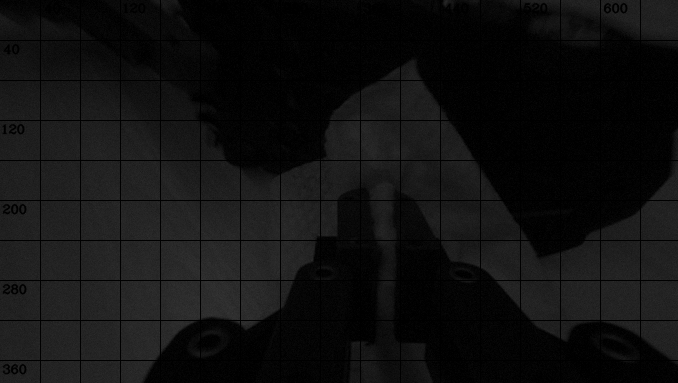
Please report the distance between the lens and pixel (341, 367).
46 mm
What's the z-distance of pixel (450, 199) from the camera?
91 mm
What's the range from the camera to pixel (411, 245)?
72 mm
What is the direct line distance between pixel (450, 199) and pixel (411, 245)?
25 mm
